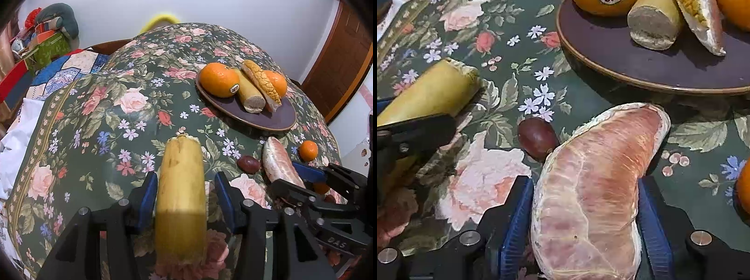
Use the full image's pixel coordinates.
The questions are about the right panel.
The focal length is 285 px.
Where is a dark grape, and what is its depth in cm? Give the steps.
Position in the image: (537, 135)
Edge pixels: (523, 150), (549, 122)
Apparent size = √((549 - 523)² + (150 - 122)²) = 38 px
True size ≈ 2.0 cm
Depth = focal length × true size / apparent size = 285 × 2.0 / 38 = 15.0 cm
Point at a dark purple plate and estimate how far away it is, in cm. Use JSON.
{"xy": [683, 66], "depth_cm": 16.6}
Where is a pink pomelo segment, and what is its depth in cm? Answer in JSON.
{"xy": [591, 202], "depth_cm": 9.8}
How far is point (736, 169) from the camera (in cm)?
12.5
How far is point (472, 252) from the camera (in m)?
0.069
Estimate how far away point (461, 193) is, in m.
0.139
